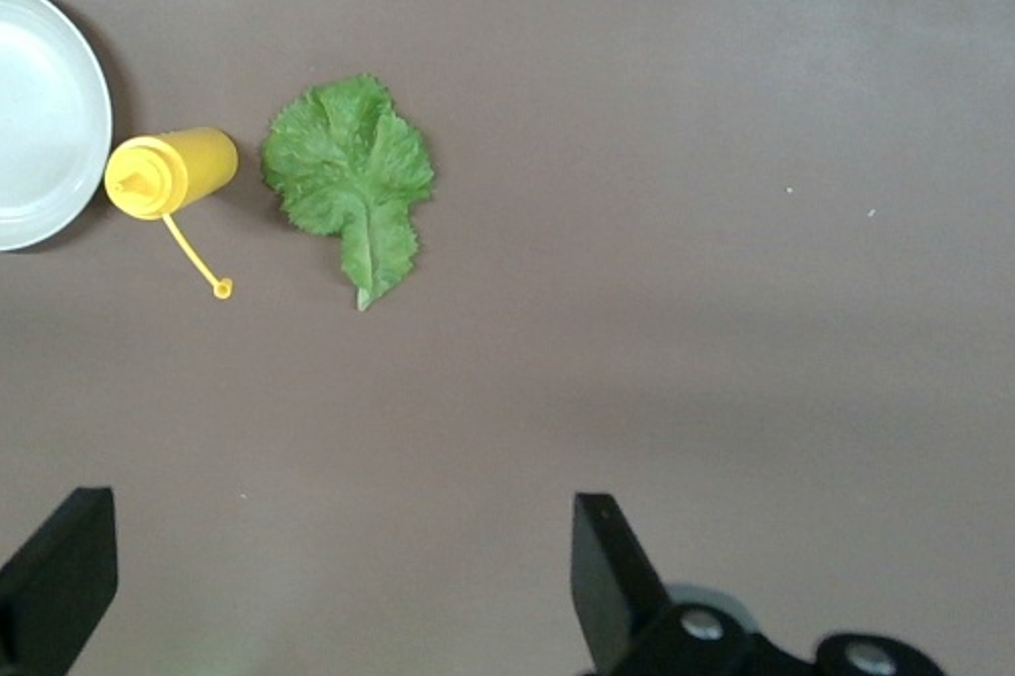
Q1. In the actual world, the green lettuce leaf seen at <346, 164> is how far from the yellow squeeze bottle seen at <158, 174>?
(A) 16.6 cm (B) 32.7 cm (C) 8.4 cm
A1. A

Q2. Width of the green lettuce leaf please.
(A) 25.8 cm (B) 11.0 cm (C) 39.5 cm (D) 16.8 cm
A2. B

